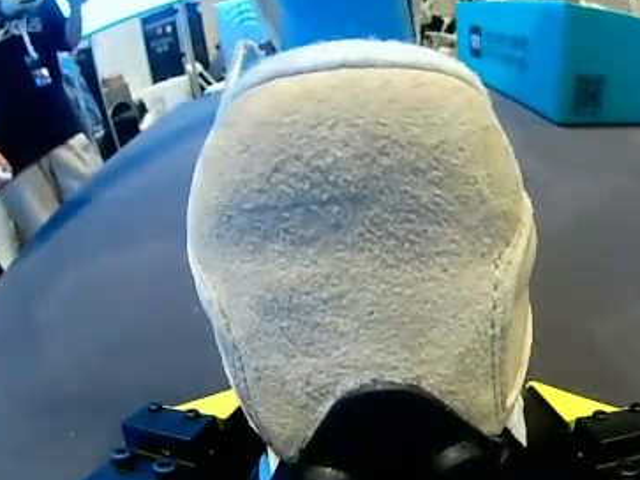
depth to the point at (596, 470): 2 inches
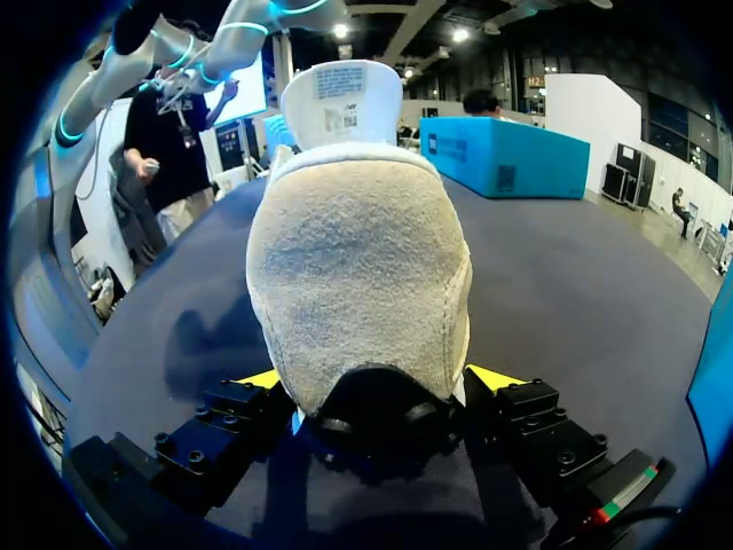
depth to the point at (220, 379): 5 inches
